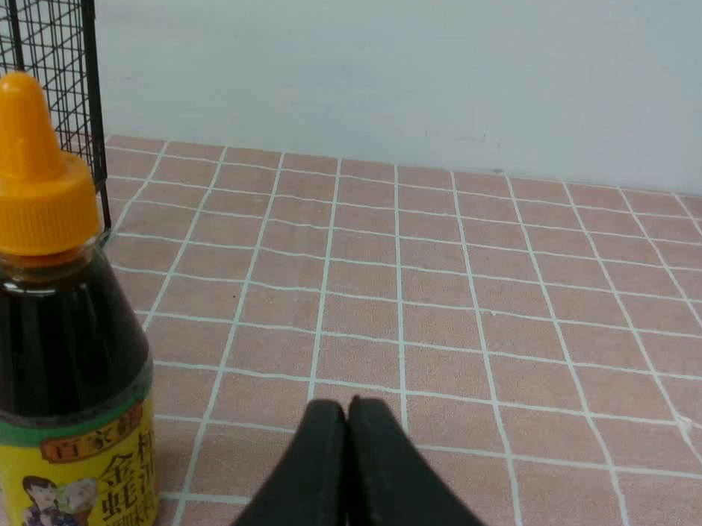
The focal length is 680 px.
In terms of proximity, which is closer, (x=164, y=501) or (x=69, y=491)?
(x=69, y=491)

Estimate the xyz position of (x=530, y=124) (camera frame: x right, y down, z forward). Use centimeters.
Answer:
(15.4, -12.0, 59.8)

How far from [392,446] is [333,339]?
1.027ft

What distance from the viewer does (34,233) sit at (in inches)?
7.20

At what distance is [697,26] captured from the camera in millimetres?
549

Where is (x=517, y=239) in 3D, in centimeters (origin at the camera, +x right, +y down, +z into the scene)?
(12.8, -1.8, 53.0)

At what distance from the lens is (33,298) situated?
192 millimetres

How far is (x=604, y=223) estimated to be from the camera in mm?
571

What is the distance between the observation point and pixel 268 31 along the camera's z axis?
1.804ft

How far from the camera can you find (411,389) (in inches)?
14.69

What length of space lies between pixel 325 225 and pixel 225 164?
12.3cm

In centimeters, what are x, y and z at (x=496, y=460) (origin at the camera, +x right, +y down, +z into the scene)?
(7.1, 9.8, 33.9)

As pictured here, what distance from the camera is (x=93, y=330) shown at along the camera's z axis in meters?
0.206

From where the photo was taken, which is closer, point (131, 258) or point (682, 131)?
point (131, 258)

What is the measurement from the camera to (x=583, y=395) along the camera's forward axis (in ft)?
1.283

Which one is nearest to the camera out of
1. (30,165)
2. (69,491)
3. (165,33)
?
(30,165)

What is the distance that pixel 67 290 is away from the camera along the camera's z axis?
19.7 cm

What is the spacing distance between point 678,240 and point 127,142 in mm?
466

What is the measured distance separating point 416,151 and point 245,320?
0.909ft

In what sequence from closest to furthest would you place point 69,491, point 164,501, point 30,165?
point 30,165 < point 69,491 < point 164,501

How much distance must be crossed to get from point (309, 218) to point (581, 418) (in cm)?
24.0

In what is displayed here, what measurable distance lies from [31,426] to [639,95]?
54.2 cm
